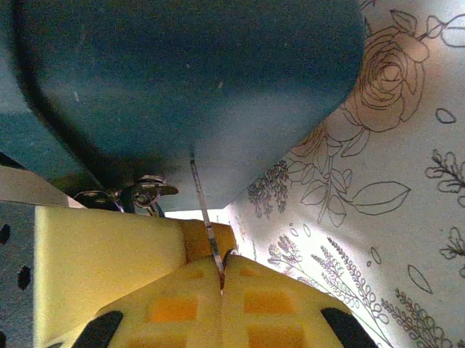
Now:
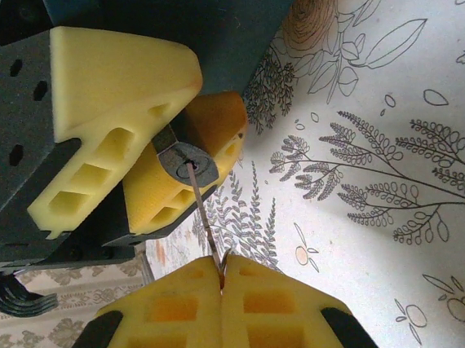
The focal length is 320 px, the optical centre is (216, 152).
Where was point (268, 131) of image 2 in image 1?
[266, 220]
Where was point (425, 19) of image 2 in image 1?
[408, 189]
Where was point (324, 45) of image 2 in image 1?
[314, 160]
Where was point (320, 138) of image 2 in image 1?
[311, 255]
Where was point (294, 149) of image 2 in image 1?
[289, 252]
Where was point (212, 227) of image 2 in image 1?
hidden
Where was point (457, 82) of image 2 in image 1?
[440, 275]
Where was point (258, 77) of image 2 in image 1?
hidden
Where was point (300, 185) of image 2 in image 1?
hidden
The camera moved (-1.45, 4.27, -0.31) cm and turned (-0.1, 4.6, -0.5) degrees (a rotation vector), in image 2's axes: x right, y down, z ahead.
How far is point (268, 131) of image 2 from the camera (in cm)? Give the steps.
Match in image 1: (266, 220)
Lens distortion: small
With the camera's turn undone = (266, 220) rotated by (0.1, -4.6, 0.5) degrees = (239, 219)
Shift in y = 219 − 131 = 88 px
Pixels from centre = 219 − 152 = 67 px
Depth = (focal length × move down − pixels from centre × move ahead) / shift = (320 × 4.27 − 67 × (-0.31)) / 88 = (1366.4 − (-20.77)) / 88 = 1387.17 / 88 = 15.8 cm
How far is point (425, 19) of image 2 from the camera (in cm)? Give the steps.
Match in image 1: (408, 189)
Lens distortion: small
With the camera's turn undone = (408, 189) rotated by (0.1, -4.6, 0.5) degrees = (374, 188)
Shift in y = 188 − 19 = 169 px
Pixels from centre = 188 − 152 = 36 px
Depth = (focal length × move down − pixels from centre × move ahead) / shift = (320 × 4.27 − 36 × (-0.31)) / 169 = (1366.4 − (-11.16)) / 169 = 1377.56 / 169 = 8.2 cm
